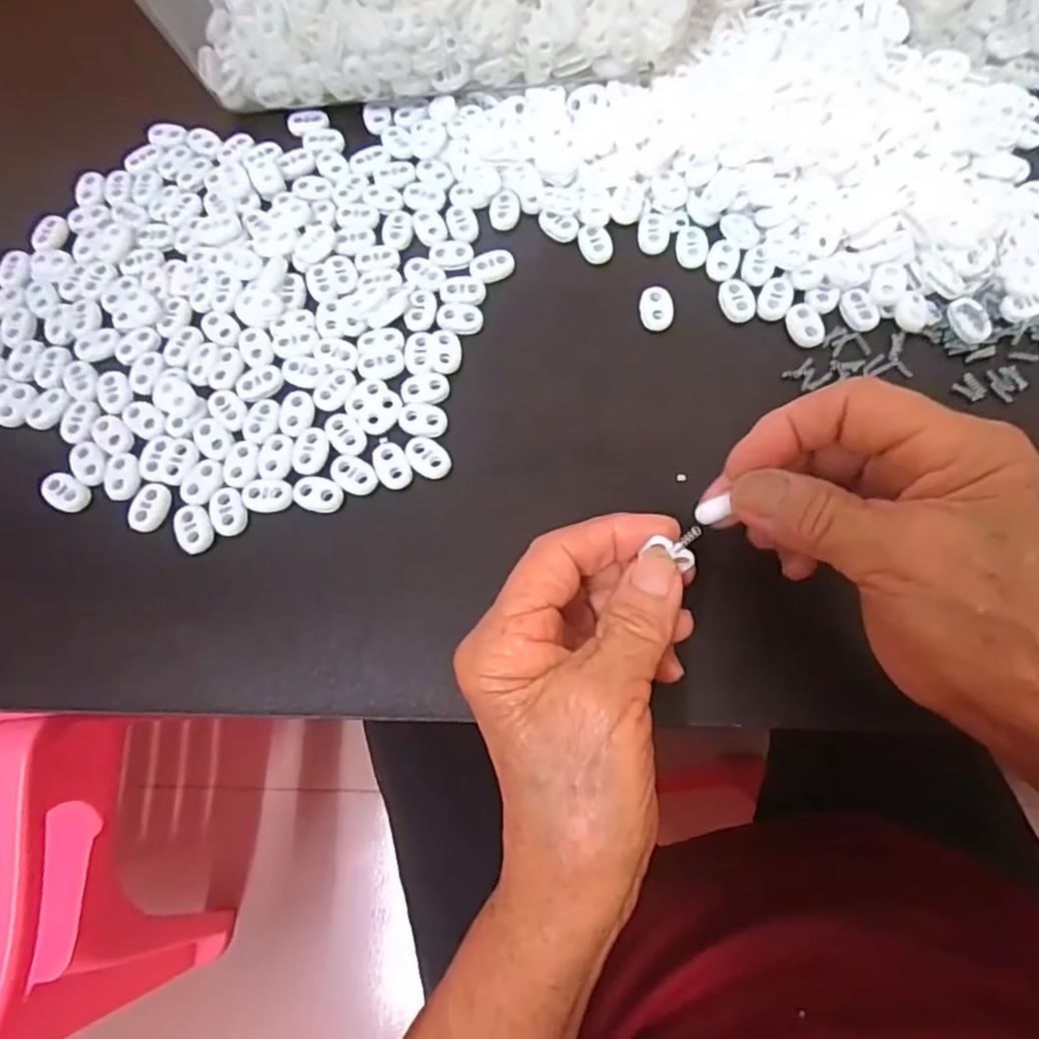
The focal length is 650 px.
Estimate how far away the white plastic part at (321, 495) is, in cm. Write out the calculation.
Endpoints: (293, 495), (344, 495)
True size ≈ 2.3 cm
Size in the image = 344 − 293 = 51 px
Depth = focal length × true size ÷ size in the image = 650 × 2.3 ÷ 51 = 29.3 cm
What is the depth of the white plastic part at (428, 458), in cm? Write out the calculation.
Endpoints: (407, 458), (450, 458)
True size ≈ 2.0 cm
Size in the image = 450 − 407 = 43 px
Depth = focal length × true size ÷ size in the image = 650 × 2.0 ÷ 43 = 30.2 cm
